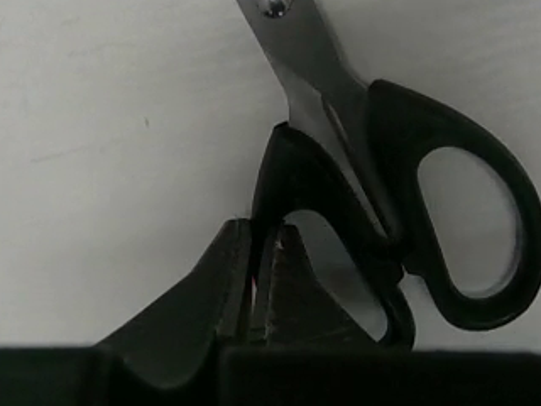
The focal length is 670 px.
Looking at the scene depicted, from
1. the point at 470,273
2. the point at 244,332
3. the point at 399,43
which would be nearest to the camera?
the point at 244,332

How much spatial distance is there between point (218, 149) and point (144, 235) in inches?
1.17

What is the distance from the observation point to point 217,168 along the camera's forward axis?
15.0 cm

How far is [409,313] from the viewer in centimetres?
15.7

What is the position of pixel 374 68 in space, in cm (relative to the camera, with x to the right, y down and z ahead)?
(2.2, -2.8, 13.5)

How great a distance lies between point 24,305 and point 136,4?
8.5 cm

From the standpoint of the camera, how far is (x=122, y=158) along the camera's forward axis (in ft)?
0.50

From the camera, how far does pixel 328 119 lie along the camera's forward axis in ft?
0.45

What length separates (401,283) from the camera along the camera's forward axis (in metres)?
0.16

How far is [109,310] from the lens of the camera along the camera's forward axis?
6.73 inches

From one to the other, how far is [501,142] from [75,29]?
3.66 inches

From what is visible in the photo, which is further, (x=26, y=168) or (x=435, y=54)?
(x=26, y=168)

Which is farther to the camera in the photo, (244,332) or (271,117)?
(271,117)

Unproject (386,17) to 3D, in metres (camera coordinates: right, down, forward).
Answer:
(0.023, -0.037, 0.131)

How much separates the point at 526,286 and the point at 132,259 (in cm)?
9.2

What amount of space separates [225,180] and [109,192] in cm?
2.8

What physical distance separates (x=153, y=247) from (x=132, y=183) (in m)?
0.02

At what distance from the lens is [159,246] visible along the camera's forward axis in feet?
0.53

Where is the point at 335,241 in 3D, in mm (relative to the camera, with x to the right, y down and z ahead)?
(15, 9, 154)

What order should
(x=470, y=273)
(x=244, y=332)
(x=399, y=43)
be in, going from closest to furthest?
(x=244, y=332) → (x=399, y=43) → (x=470, y=273)

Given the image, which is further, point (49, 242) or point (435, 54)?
point (49, 242)

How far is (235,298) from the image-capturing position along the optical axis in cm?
9.9

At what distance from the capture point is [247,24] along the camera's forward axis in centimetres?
13.5
